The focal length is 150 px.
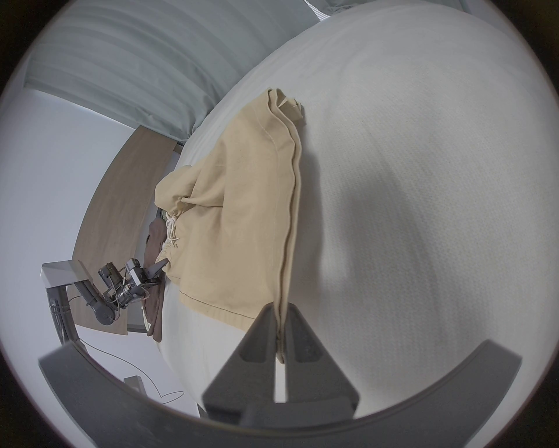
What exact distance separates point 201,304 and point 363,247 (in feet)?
0.61

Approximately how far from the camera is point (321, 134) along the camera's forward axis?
0.13 meters

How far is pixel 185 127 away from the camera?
3.311 ft

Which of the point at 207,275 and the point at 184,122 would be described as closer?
the point at 207,275

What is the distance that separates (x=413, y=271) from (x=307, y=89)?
25.6 centimetres

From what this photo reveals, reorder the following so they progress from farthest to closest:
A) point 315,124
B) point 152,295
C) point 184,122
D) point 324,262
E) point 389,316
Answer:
point 184,122
point 152,295
point 315,124
point 324,262
point 389,316

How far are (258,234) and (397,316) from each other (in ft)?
0.37

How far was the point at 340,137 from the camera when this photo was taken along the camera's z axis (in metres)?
0.12

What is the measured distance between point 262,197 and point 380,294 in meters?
0.11

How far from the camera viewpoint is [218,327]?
0.16 m

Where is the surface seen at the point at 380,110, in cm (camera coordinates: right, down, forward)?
(8.9, -9.9, 9.6)

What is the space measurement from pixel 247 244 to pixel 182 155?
1.27 metres

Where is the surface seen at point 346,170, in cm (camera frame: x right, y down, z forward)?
(5.3, -4.2, 10.8)

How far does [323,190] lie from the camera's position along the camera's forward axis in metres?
0.12

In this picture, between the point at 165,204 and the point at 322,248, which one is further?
the point at 165,204

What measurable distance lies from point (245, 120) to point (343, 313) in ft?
0.58

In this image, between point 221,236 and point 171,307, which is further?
point 171,307

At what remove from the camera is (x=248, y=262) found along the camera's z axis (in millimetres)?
131

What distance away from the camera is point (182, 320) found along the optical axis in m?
0.23

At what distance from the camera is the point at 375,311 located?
0.07 metres

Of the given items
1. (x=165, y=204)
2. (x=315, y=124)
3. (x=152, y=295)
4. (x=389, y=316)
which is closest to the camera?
(x=389, y=316)

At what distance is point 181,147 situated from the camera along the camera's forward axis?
1137mm

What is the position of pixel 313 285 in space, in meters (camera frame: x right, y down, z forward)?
(0.024, 0.044, 0.102)
